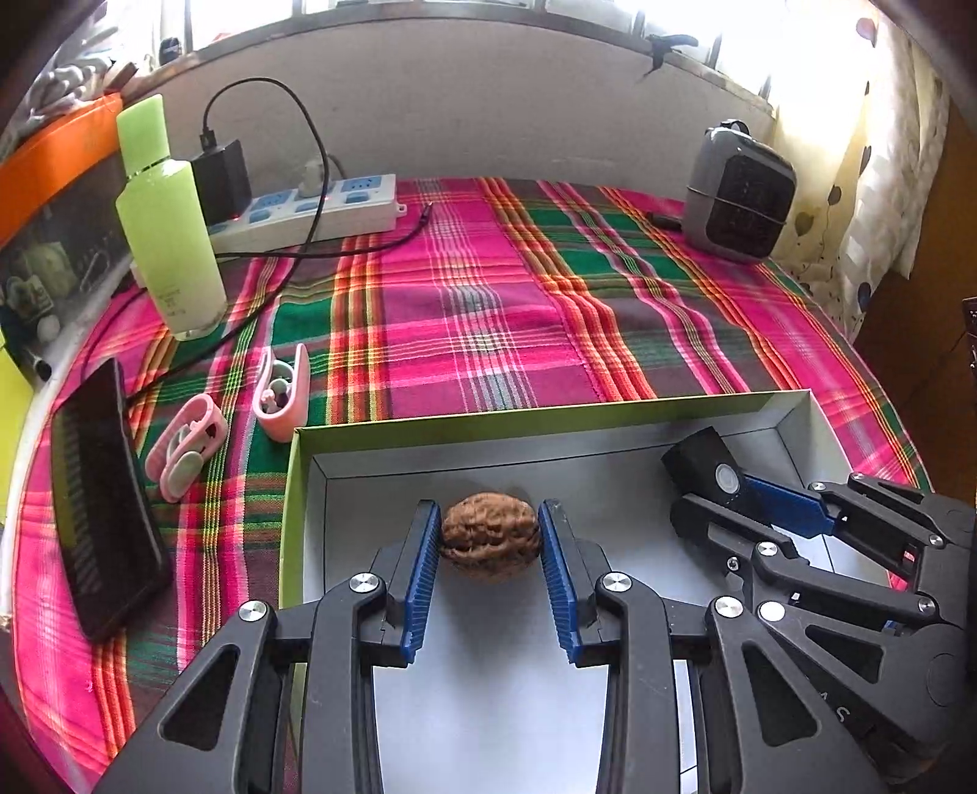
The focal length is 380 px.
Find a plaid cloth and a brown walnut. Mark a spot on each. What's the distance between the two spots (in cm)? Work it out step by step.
Plaid cloth: pixel (489, 294), depth ≈ 21.3 cm
Brown walnut: pixel (489, 538), depth ≈ 10.4 cm
Offset across the image ≈ 10.6 cm
Depth offset = 21.3 − 10.4 = 10.9 cm
Total distance = √(offset across the image² + depth offset²) = √(10.6² + 10.9²) = 15.2 cm
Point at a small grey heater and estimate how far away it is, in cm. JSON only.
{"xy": [736, 190], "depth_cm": 23.8}
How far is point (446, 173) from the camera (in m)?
0.395
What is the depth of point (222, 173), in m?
0.191
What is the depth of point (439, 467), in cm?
14.0
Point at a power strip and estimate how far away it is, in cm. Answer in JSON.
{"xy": [306, 214], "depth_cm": 22.6}
